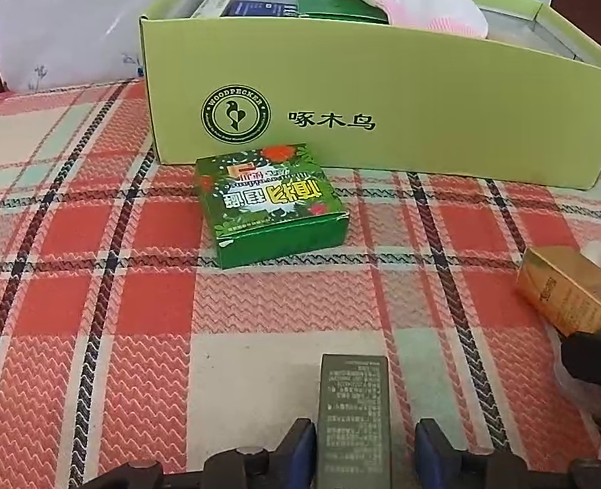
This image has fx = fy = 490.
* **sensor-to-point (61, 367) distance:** 17 cm
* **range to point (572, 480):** 8 cm
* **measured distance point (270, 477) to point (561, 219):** 24 cm
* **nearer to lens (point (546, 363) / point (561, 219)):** Point (546, 363)
